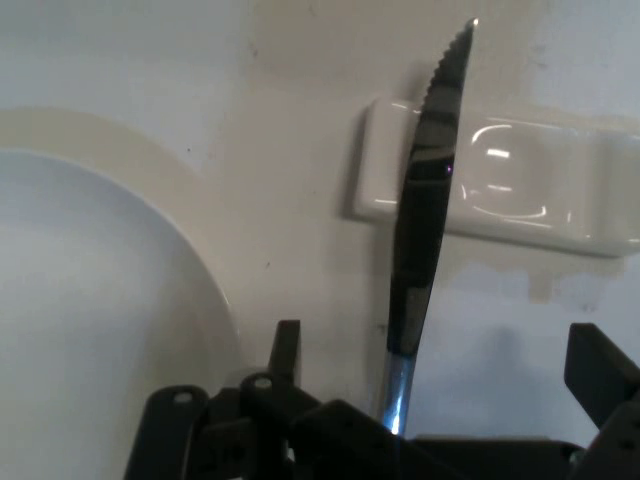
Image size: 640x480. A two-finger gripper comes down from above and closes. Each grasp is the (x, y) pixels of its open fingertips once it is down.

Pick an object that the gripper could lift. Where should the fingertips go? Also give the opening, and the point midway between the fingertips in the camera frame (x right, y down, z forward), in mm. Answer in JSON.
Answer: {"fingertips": [[376, 132], [494, 155]], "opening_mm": 43, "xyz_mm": [42, -35, 220]}

